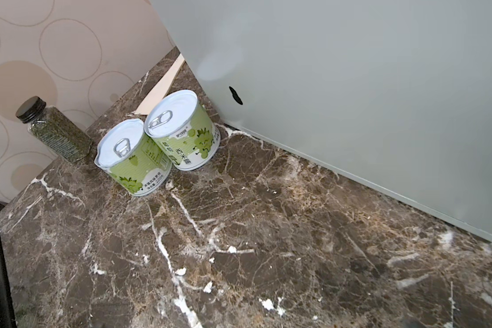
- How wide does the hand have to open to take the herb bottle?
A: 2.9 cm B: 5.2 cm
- B
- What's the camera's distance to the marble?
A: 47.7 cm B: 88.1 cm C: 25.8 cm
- C
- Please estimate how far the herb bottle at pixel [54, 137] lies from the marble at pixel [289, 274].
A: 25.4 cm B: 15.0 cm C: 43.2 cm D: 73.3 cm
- C
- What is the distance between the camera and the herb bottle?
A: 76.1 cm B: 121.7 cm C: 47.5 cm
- C
